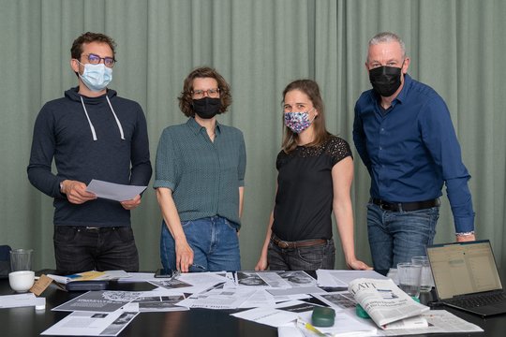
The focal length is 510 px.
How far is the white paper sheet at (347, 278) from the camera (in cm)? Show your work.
Edge pixels: (316, 278), (386, 278)
True span ≈ 25.1 cm
Span in the image = 386 - 316 = 70 px
Distance = focal length · true span / span in the image = 510 · 25.1 / 70 = 182.9 cm
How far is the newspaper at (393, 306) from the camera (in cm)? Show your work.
Edge pixels: (348, 285), (428, 309)
True span ≈ 22.2 cm
Span in the image = √((428 - 348)² + (309 - 285)²) = 84 px
Distance = focal length · true span / span in the image = 510 · 22.2 / 84 = 134.8 cm
